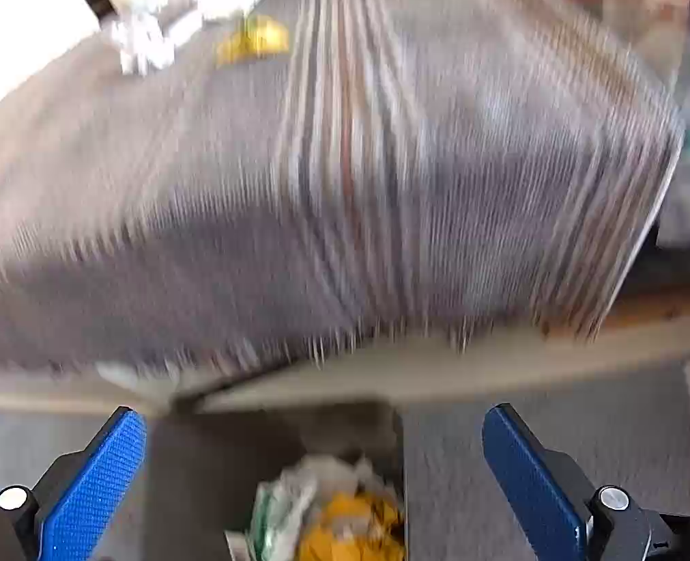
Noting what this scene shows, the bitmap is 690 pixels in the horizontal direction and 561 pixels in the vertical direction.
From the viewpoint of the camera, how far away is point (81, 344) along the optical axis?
0.273 m

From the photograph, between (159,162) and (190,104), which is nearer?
(159,162)

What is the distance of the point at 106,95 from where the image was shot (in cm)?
28.1

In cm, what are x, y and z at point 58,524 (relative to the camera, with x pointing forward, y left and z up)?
(5.6, 5.4, -4.6)

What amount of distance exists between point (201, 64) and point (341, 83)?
129mm

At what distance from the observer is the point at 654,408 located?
388mm

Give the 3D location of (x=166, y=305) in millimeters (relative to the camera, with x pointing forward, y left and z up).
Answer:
(225, 102, -14)

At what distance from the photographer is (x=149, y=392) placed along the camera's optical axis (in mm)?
457

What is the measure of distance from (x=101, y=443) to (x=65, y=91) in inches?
16.87

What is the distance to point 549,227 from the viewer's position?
0.174 m

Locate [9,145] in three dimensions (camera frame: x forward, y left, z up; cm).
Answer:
(32.0, 34.7, 14.7)

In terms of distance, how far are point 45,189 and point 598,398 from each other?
0.568m

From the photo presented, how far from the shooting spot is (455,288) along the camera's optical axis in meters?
0.215

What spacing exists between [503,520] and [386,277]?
0.345 meters

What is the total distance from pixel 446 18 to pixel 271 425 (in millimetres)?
447

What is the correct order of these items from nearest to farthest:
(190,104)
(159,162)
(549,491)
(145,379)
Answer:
(549,491) < (159,162) < (190,104) < (145,379)

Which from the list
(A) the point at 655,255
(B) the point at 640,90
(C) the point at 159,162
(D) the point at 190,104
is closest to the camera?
(B) the point at 640,90

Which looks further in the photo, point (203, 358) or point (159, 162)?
point (203, 358)

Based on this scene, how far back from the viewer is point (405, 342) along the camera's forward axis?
0.476 metres

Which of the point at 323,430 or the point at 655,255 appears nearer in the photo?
the point at 655,255

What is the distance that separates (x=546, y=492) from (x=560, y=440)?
1.349 ft

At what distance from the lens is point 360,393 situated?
0.460 metres

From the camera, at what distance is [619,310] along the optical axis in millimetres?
402
